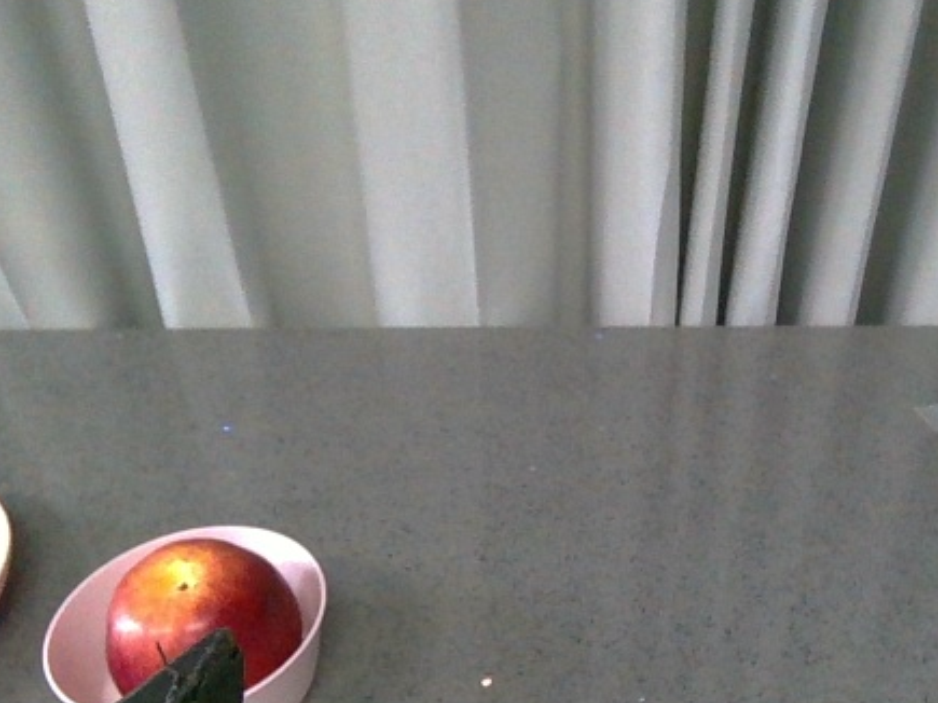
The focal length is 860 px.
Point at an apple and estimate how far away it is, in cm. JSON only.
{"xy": [192, 589], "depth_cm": 34.3}
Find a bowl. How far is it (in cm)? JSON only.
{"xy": [74, 645], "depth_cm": 37.7}
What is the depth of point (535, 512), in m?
0.508
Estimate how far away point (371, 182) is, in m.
0.660
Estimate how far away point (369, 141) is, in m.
0.641
